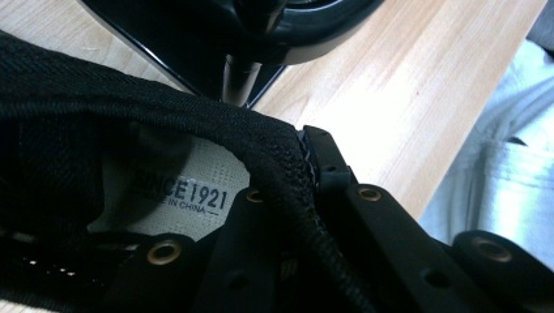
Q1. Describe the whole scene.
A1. A black fabric item, which looks like a shoe, is seen up close over a light wood-grain surface, with black gripper parts at the bottom. A glossy black object with a metal post stands behind it. Light blue fabric is visible past the edge of the surface on the right.

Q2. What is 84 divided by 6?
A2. 14

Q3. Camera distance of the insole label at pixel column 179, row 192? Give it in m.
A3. 0.142 meters

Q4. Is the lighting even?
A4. No, there's bright glare on the table

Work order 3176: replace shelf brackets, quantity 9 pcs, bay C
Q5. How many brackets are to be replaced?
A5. 9 pcs

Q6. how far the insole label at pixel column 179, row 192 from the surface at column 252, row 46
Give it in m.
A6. 0.085 meters

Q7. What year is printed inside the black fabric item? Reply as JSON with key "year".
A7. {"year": 1921}

